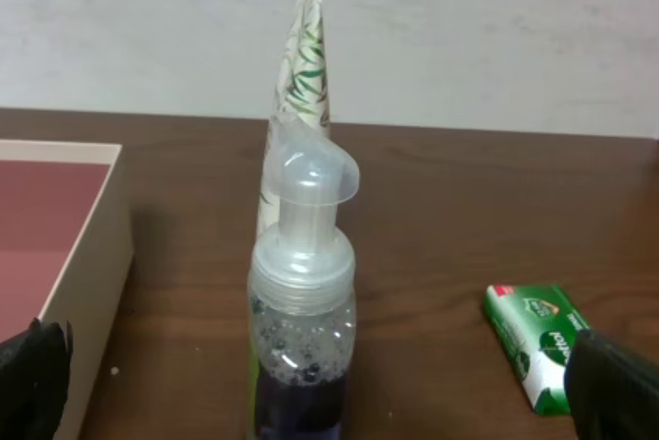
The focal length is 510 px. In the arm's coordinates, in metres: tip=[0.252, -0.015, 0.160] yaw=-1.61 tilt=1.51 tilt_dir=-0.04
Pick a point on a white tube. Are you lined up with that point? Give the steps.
White tube: pixel (302, 61)
Spot straight below the gripper: below the picture
Error right in the picture ~ -0.008 m
Error up in the picture ~ 0.184 m
Picture right, in the arm's axes = (cos(yaw), sin(yaw)) = (cos(-1.61), sin(-1.61)) = (-0.039, -0.999)
Picture up, in the arm's axes = (-sin(yaw), cos(yaw)) = (0.999, -0.039)
Move = error right * picture right + error up * picture up = -0.008 * (-0.039, -0.999) + 0.184 * (0.999, -0.039) = (0.184, 0.001) m
New position = tip + move = (0.252, -0.015) + (0.184, 0.001) = (0.436, -0.014) m
Length of the move = sqrt(0.184**2 + 0.001**2) = 0.184 m
Lined up (within 0.02 m)? 0.184 >= 0.02, so no
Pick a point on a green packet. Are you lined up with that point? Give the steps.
Green packet: pixel (536, 341)
Spot straight below the gripper: below the picture
Error right in the picture ~ 0.139 m
Error up in the picture ~ 0.155 m
Picture right, in the arm's axes = (cos(yaw), sin(yaw)) = (cos(-1.61), sin(-1.61)) = (-0.039, -0.999)
Picture up, in the arm's axes = (-sin(yaw), cos(yaw)) = (0.999, -0.039)
Move = error right * picture right + error up * picture up = 0.139 * (-0.039, -0.999) + 0.155 * (0.999, -0.039) = (0.149, -0.145) m
New position = tip + move = (0.252, -0.015) + (0.149, -0.145) = (0.401, -0.160) m
Length of the move = sqrt(0.149**2 + (-0.145)**2) = 0.208 m
Lined up (within 0.02 m)? 0.208 >= 0.02, so no
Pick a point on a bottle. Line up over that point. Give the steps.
Bottle: pixel (302, 325)
Spot straight below the gripper: below the picture
Error right in the picture ~ -0.003 m
Error up in the picture ~ 0.073 m
Picture right, in the arm's axes = (cos(yaw), sin(yaw)) = (cos(-1.61), sin(-1.61)) = (-0.039, -0.999)
Picture up, in the arm's axes = (-sin(yaw), cos(yaw)) = (0.999, -0.039)
Move = error right * picture right + error up * picture up = -0.003 * (-0.039, -0.999) + 0.073 * (0.999, -0.039) = (0.073, 0.000) m
New position = tip + move = (0.252, -0.015) + (0.073, 0.000) = (0.325, -0.015) m
Length of the move = sqrt(0.073**2 + 0.000**2) = 0.073 m
Lined up already (within 0.02 m)? 0.073 >= 0.02, so no
